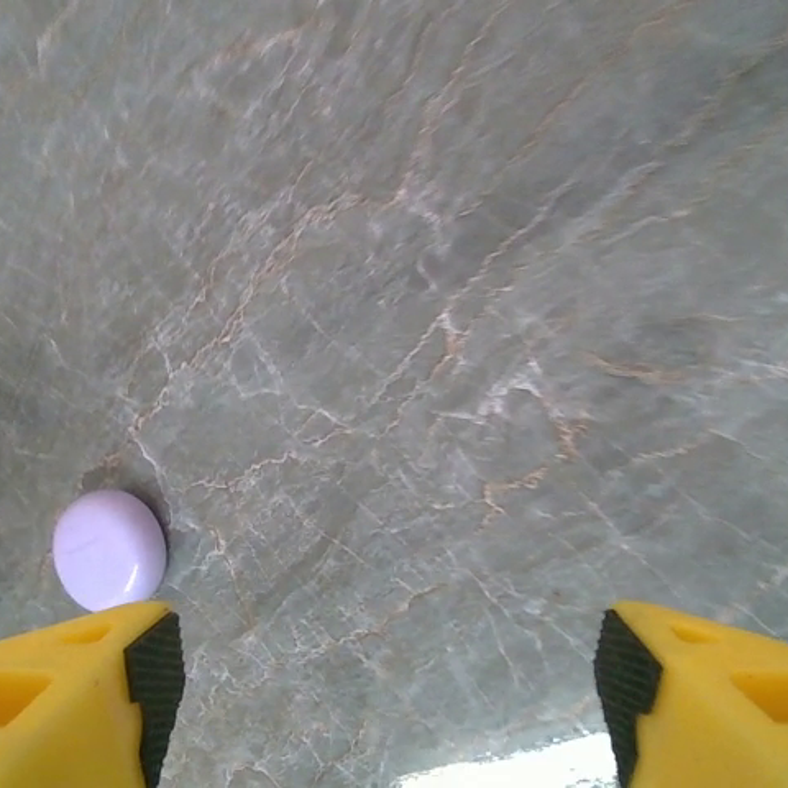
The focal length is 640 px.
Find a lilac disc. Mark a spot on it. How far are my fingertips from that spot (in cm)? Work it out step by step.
Where the fingertips would meet: at (388, 630), depth ≈ 9.3 cm
Lilac disc: at (110, 550), depth ≈ 24.5 cm
Ahead = object depth - fingertip depth = 24.5 - 9.3 = 15.2 cm
Right of the fingertips ≈ -10.6 cm
Down from the fingertips ≈ 2.7 cm
Total distance = √(ahead² + right² + down²) = √(15.2² + (-10.6)² + 2.7²) = 18.7 cm
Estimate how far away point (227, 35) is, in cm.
23.6
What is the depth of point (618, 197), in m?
0.188
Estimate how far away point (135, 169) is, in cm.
25.6
